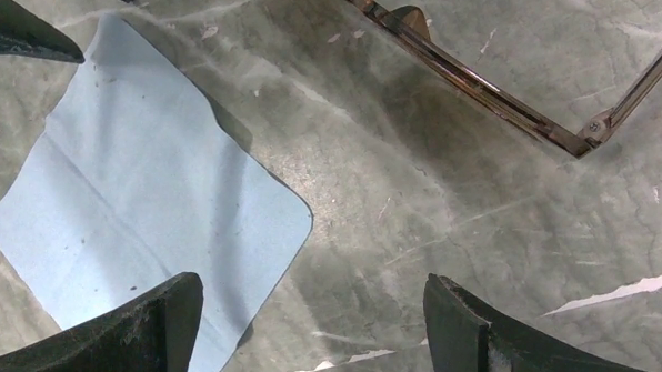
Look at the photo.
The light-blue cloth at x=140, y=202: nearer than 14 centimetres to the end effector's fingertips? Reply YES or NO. YES
